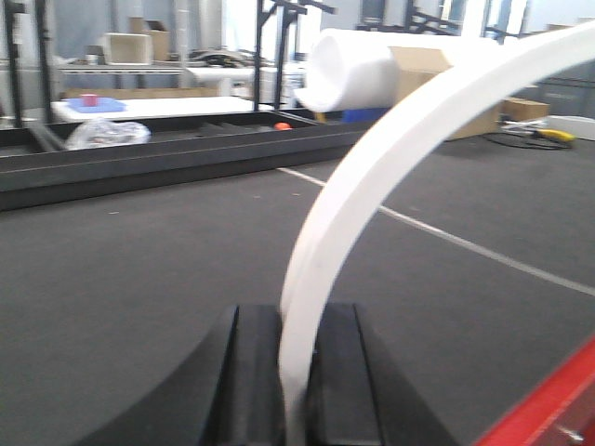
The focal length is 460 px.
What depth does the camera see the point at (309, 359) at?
around 9.4 cm

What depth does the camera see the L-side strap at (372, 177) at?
around 9.2 cm

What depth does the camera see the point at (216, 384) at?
around 8.3 cm

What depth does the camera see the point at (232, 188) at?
around 111.5 cm

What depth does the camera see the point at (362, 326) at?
around 10.4 cm

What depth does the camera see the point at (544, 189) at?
around 120.0 cm

